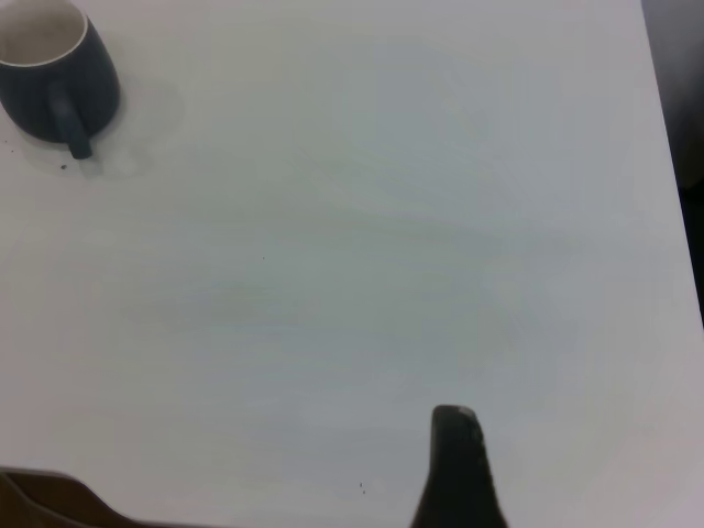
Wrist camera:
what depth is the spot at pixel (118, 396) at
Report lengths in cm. Around 46.6 cm
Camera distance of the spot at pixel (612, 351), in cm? Around 49.5 cm
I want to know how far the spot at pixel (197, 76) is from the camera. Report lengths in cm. Around 60.3 cm
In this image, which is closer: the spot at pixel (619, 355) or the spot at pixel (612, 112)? The spot at pixel (619, 355)
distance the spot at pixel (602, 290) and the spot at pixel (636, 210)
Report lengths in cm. Around 8.4 cm
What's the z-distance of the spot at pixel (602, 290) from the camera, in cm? Around 51.8 cm
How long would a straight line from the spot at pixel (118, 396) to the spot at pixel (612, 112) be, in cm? Around 47.5 cm
